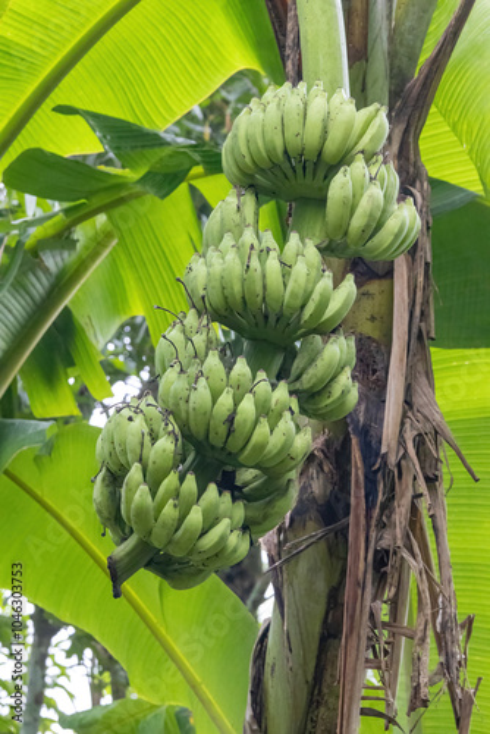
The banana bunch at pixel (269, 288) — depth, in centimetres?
177.3 centimetres.
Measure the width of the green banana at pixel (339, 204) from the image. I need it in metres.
0.034 metres.
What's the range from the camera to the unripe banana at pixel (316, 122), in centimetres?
185.3 centimetres.
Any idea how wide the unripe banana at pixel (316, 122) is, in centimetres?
3.0 centimetres.
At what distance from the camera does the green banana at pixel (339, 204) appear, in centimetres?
184.2 centimetres.
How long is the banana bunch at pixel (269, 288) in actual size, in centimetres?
23.8 centimetres.
